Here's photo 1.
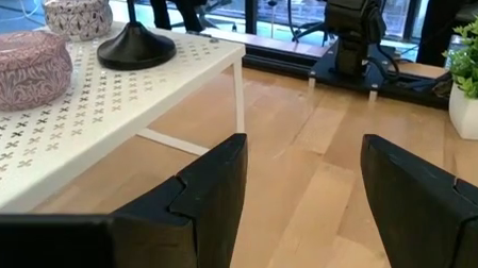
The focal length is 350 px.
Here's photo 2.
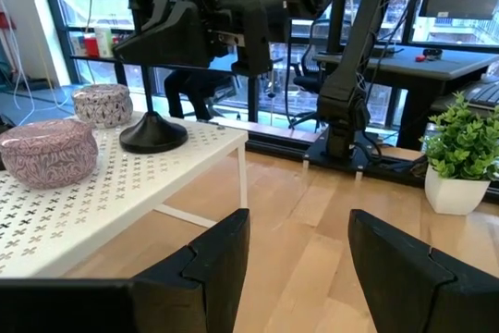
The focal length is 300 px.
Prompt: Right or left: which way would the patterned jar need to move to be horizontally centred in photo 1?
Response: Right.

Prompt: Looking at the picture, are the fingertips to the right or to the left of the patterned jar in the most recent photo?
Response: Right.

